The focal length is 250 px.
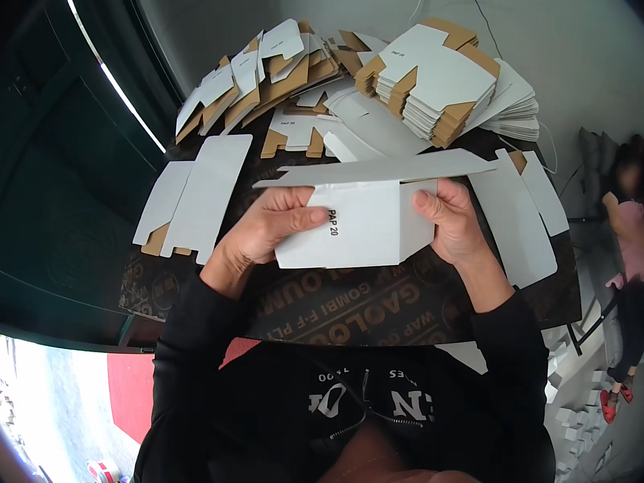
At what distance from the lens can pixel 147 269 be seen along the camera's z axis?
0.358 metres

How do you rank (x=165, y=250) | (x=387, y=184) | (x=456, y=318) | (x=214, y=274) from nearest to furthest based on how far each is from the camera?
(x=387, y=184), (x=214, y=274), (x=456, y=318), (x=165, y=250)

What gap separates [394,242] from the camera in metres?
0.247

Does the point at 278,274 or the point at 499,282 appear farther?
the point at 278,274

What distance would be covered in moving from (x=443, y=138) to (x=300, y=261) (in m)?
0.277

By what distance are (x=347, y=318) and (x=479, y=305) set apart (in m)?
0.180

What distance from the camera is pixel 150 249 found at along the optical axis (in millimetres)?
358

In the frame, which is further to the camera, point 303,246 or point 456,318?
point 456,318

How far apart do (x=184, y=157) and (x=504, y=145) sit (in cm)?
71.4

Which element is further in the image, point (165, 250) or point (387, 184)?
point (165, 250)

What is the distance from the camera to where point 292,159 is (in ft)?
1.367

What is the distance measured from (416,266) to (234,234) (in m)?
0.250

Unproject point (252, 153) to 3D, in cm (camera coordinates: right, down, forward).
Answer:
(-12.7, -16.1, 42.0)

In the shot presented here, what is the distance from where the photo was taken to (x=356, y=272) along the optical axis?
0.345 metres

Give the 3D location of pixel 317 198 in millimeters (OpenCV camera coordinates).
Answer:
(-4, -41, 237)

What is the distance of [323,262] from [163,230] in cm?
30.0

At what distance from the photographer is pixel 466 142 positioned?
44.8 centimetres

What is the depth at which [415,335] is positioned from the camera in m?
0.305

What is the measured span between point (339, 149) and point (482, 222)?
27.0cm

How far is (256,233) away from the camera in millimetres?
232

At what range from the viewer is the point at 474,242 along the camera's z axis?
0.228 m

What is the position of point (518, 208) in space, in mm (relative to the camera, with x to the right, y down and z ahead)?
(341, -61, 331)

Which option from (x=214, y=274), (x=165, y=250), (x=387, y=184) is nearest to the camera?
(x=387, y=184)
